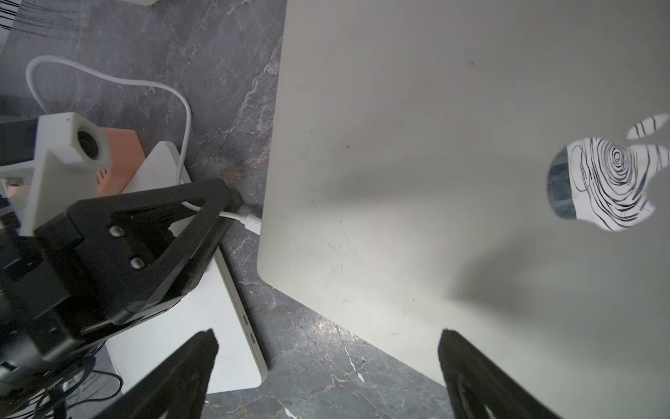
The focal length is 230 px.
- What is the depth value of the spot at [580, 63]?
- 8.2 centimeters
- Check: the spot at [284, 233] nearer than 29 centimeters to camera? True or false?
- true
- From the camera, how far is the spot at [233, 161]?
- 18.5 centimeters
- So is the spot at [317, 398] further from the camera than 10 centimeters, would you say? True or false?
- true
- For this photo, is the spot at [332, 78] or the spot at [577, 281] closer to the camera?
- the spot at [577, 281]
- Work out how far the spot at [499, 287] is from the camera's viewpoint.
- 10.3 centimeters
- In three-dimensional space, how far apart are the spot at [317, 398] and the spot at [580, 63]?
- 22.7 centimeters
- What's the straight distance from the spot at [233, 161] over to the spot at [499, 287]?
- 18.4 centimeters
